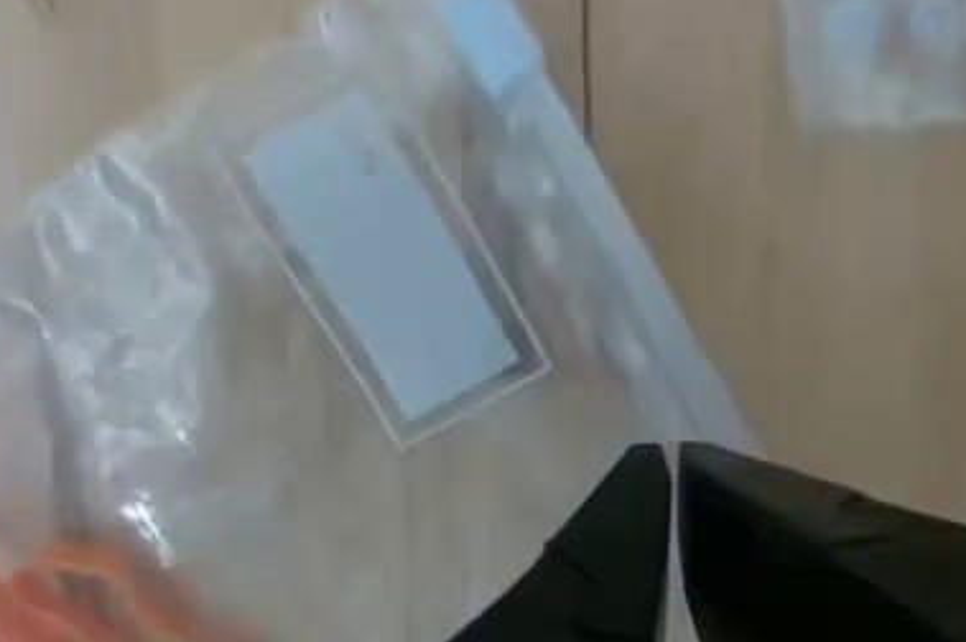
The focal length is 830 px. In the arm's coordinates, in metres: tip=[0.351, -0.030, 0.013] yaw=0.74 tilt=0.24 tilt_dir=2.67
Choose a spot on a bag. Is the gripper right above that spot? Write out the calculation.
Bag: pixel (240, 408)
Spot straight below the gripper: (666, 440)
Error right in the picture ~ -0.067 m
Error up in the picture ~ 0.003 m
Picture right, in the arm's axes = (cos(yaw), sin(yaw)) = (cos(0.74), sin(0.74)) = (0.738, 0.674)
Picture up, in the arm's axes = (-sin(yaw), cos(yaw)) = (-0.674, 0.738)
Move = error right * picture right + error up * picture up = -0.067 * (0.738, 0.674) + 0.003 * (-0.674, 0.738) = (-0.051, -0.043) m
New position = tip + move = (0.351, -0.030) + (-0.051, -0.043) = (0.300, -0.073) m
Distance to move = sqrt((-0.051)**2 + (-0.043)**2) = 0.067 m
Lined up (within 0.02 m)? 0.067 >= 0.02, so no
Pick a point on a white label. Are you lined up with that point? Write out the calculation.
White label: pixel (337, 184)
Spot straight below the gripper: (666, 440)
Error right in the picture ~ -0.050 m
Error up in the picture ~ 0.039 m
Picture right, in the arm's axes = (cos(yaw), sin(yaw)) = (cos(0.74), sin(0.74)) = (0.738, 0.674)
Picture up, in the arm's axes = (-sin(yaw), cos(yaw)) = (-0.674, 0.738)
Move = error right * picture right + error up * picture up = -0.050 * (0.738, 0.674) + 0.039 * (-0.674, 0.738) = (-0.063, -0.005) m
New position = tip + move = (0.351, -0.030) + (-0.063, -0.005) = (0.288, -0.035) m
Distance to move = sqrt((-0.063)**2 + (-0.005)**2) = 0.063 m
Lined up (within 0.02 m)? 0.063 >= 0.02, so no
